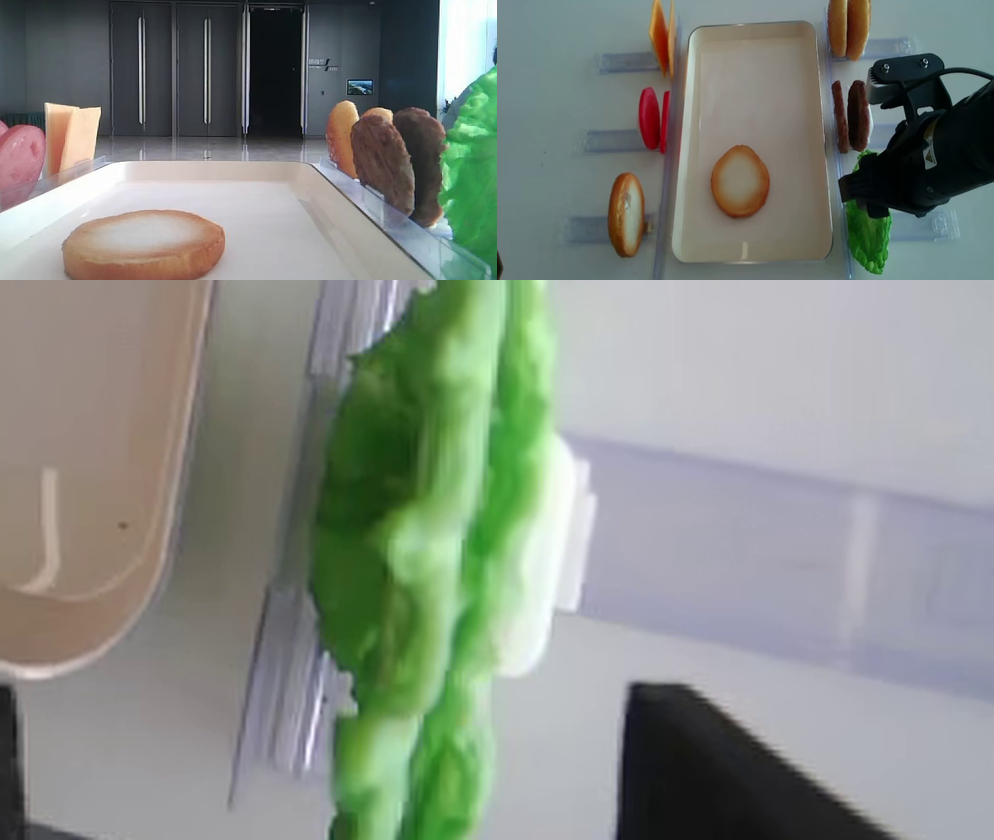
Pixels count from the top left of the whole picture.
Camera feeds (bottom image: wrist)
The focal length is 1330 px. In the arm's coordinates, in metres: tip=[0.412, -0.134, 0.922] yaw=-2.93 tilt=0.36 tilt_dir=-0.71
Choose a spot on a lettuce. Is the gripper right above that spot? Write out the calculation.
Lettuce: pixel (441, 571)
Spot straight below the gripper: (356, 717)
Gap right in the picture ≈ 0.009 m
Gap up in the picture ≈ 0.017 m
Picture right, in the arm's axes = (cos(yaw), sin(yaw)) = (cos(-2.93), sin(-2.93)) = (-0.978, -0.210)
Picture up, in the arm's axes = (-sin(yaw), cos(yaw)) = (0.210, -0.978)
Move = gap right × picture right + gap up × picture up = 0.009 × (-0.978, -0.210) + 0.017 × (0.210, -0.978) = (-0.005, -0.019) m
Target = tip + move = (0.412, -0.134) + (-0.005, -0.019) = (0.407, -0.153) m
Length of the move = √((-0.005)² + (-0.019)²) = 0.01965 m
Lined up (within 0.02 m)? 0.01965 < 0.02, so yes
